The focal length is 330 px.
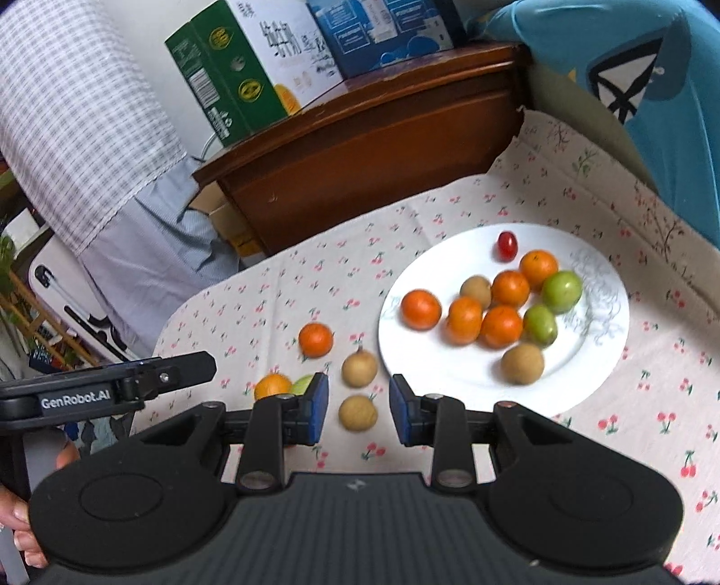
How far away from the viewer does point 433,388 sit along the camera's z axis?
22.3cm

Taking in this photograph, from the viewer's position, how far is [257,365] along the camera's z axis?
0.332 meters

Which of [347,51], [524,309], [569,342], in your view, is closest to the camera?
[569,342]

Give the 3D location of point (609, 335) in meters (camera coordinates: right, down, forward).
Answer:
(0.176, 0.023, 0.183)

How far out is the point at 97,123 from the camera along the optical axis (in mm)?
455

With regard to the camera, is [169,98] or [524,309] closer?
[524,309]

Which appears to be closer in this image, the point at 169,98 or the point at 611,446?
the point at 611,446

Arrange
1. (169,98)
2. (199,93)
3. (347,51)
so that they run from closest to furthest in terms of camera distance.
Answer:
(199,93) < (347,51) < (169,98)

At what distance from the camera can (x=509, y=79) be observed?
320 mm

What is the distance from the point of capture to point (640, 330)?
0.182 meters

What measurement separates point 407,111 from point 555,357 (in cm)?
33.4

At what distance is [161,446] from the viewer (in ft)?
0.198

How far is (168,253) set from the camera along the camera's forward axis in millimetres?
621

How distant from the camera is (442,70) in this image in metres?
0.317

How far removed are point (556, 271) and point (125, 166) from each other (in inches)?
29.09

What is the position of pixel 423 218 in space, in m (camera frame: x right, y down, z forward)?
(0.082, -0.102, 0.392)

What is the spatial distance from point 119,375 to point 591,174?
0.380m

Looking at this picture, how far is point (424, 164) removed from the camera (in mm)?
422

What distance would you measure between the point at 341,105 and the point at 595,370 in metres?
0.382

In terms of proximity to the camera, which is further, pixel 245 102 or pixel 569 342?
pixel 245 102

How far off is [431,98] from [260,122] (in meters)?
0.222

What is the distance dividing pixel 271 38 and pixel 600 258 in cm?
47.5

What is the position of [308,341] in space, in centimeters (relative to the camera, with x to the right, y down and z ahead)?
(-4.3, 3.5, 29.8)
